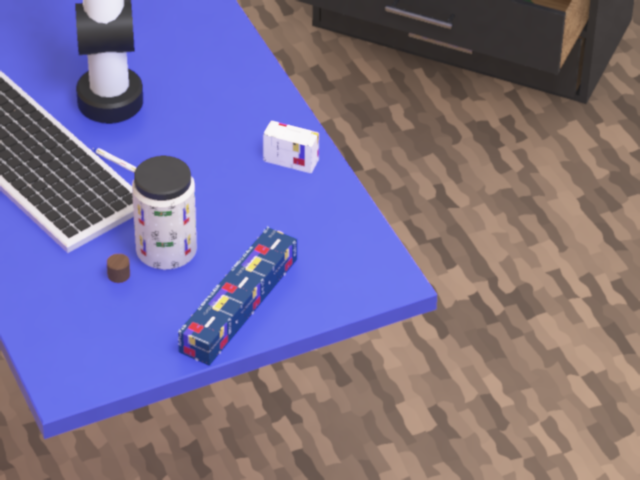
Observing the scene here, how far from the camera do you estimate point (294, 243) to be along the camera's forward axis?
2.88m

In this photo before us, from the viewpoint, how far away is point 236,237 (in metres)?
2.94

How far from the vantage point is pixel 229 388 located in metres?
3.94

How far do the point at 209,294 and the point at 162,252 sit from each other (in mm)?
97

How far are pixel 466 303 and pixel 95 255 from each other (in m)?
1.29

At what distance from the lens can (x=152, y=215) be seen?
111.26 inches

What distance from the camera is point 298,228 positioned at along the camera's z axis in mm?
2952

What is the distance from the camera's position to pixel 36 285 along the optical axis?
2.88m

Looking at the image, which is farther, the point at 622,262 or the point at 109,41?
the point at 622,262

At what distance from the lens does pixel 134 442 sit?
3847mm

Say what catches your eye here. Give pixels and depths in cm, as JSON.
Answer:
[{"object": "box", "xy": [291, 147], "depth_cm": 300.6}, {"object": "pen", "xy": [114, 159], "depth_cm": 303.2}]

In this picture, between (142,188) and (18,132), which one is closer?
(142,188)

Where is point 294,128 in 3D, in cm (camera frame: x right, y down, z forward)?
(-3.3, -14.6, 301.5)

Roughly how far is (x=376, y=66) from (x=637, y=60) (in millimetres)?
519

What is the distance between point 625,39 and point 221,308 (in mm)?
2014

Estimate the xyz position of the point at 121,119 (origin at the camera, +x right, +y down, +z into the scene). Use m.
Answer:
(-0.267, -0.162, 3.087)

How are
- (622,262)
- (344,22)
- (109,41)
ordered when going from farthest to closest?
(344,22), (622,262), (109,41)

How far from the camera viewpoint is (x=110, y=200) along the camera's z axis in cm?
296.2
